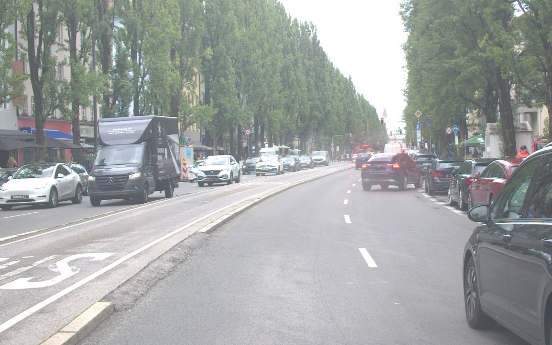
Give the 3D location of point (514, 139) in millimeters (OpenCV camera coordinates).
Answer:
(13442, -1618, 55060)

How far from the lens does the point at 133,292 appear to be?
1061 centimetres

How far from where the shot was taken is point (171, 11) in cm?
7913

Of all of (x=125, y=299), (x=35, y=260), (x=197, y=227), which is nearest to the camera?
(x=125, y=299)

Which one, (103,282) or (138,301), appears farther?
(103,282)

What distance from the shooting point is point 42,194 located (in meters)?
34.5

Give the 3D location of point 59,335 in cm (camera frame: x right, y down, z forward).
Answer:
(-173, 133, 794)

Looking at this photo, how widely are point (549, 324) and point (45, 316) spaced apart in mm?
4669

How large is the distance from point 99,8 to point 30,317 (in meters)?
55.3

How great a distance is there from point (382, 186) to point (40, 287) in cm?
3201

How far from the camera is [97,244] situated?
1699 cm

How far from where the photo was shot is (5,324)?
28.2ft

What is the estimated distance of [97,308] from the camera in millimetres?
9225

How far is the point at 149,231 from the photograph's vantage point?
64.7ft

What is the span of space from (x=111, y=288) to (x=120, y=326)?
2003mm

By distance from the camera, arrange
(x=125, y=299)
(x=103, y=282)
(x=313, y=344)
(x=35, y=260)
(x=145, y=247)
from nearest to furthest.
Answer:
1. (x=313, y=344)
2. (x=125, y=299)
3. (x=103, y=282)
4. (x=35, y=260)
5. (x=145, y=247)

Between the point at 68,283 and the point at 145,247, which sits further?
the point at 145,247

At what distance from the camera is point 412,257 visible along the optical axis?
1512 centimetres

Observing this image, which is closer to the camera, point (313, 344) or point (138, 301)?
point (313, 344)

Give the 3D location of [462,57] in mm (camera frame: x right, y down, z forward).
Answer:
(11010, -6445, 57596)

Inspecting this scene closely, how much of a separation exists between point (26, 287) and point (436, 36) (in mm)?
58739

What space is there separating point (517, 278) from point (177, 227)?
13.9 m

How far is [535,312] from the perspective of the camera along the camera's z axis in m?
6.65
